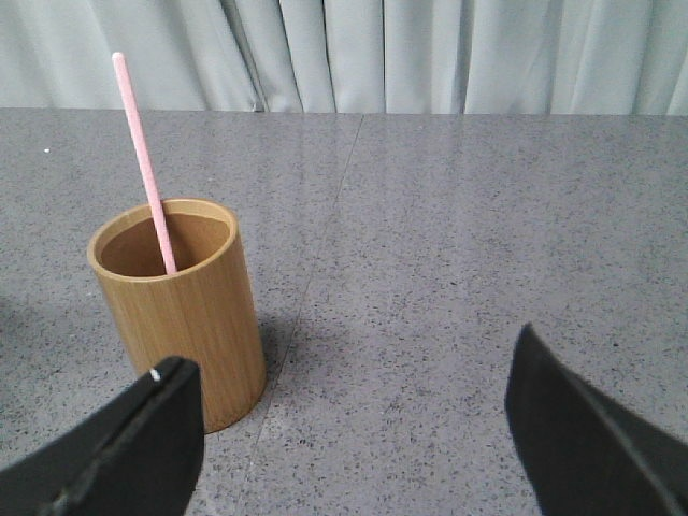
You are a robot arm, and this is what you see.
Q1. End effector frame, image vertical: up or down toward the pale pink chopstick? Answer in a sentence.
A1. Going by the hand-eye camera, the hand must shift toward the pale pink chopstick up.

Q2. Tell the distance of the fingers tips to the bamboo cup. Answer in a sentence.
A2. The straight-line distance between the gripper tips and the bamboo cup is 7.4 inches.

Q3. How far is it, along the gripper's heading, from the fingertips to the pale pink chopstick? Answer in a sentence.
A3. In the gripper's forward direction, the gap from the tips to the pale pink chopstick measures 8.8 inches.

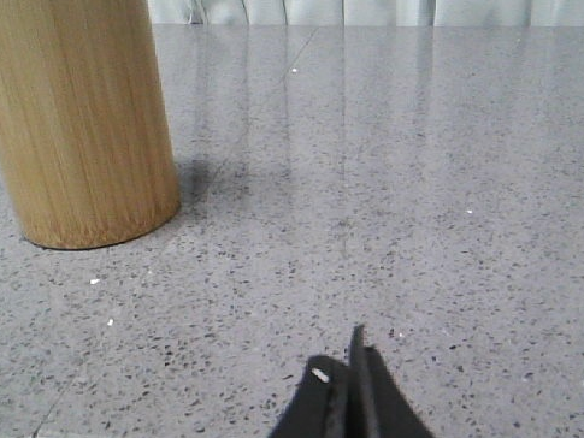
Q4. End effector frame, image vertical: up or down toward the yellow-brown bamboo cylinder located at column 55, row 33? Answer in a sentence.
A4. Going by the hand-eye camera, the hand must shift toward the yellow-brown bamboo cylinder up.

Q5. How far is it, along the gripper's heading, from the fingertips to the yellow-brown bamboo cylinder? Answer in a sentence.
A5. In the gripper's forward direction, the gap from the tips to the yellow-brown bamboo cylinder measures 6.0 inches.

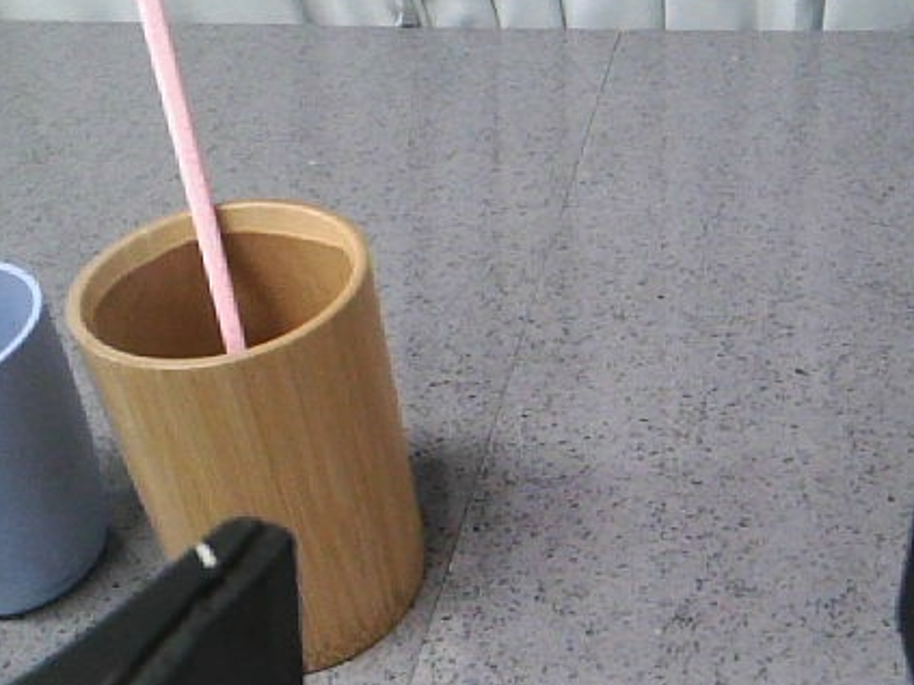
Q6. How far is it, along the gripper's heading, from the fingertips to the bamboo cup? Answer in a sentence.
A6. In the gripper's forward direction, the gap from the tips to the bamboo cup measures 6.2 inches.

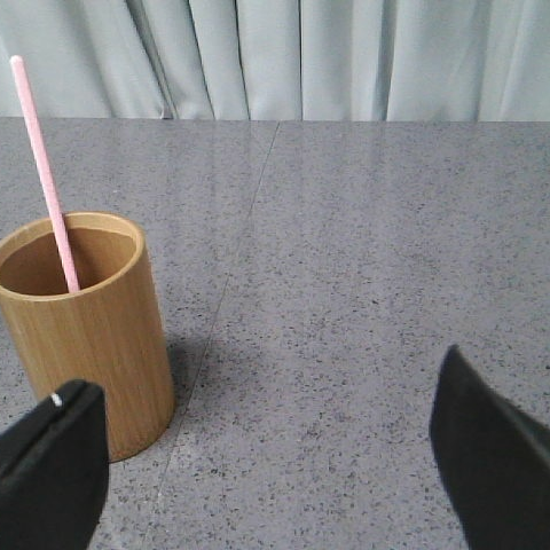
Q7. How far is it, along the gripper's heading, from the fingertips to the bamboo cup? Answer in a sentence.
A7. In the gripper's forward direction, the gap from the tips to the bamboo cup measures 6.2 inches.

